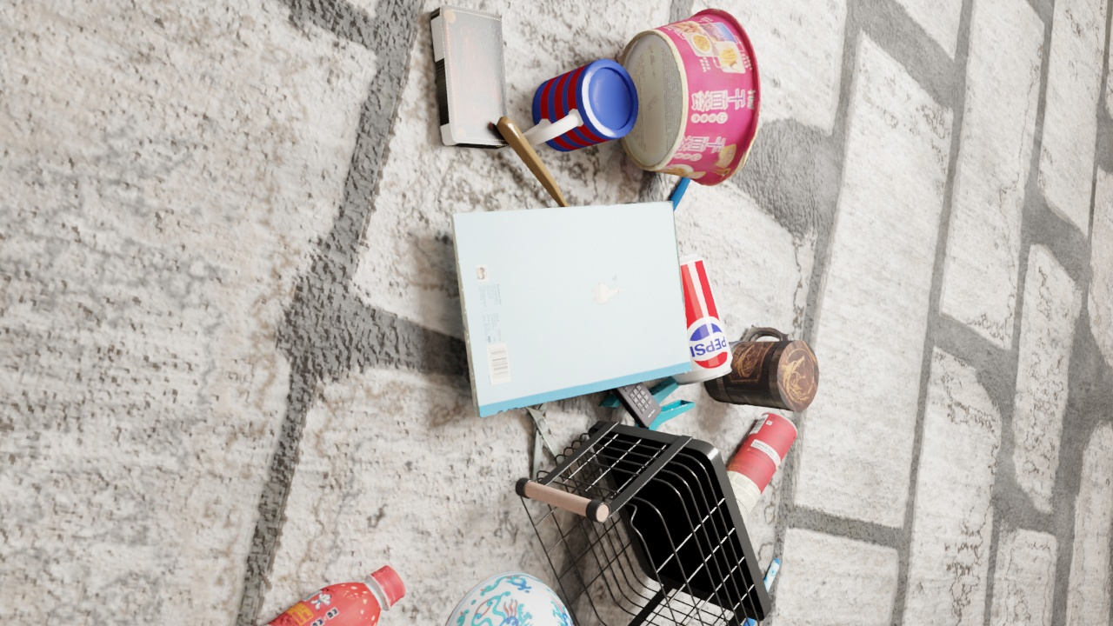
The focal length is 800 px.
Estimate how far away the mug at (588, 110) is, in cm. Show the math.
Opposite edges: (531, 103), (638, 103)
Actual size ≈ 10.4 cm
Apparent size = 638 - 531 = 107 px
Distance from the camera = focal length × actual size / apparent size = 800 × 10.4 / 107 = 77.8 cm
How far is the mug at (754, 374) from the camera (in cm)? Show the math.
Opposite edges: (704, 383), (818, 383)
Actual size ≈ 13.4 cm
Apparent size = 818 - 704 = 114 px
Distance from the camera = focal length × actual size / apparent size = 800 × 13.4 / 114 = 94.0 cm
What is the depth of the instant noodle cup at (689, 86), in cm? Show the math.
Opposite edges: (706, 8), (706, 186)
Actual size ≈ 18.1 cm
Apparent size = 186 - 8 = 178 px
Distance from the camera = focal length × actual size / apparent size = 800 × 18.1 / 178 = 81.3 cm
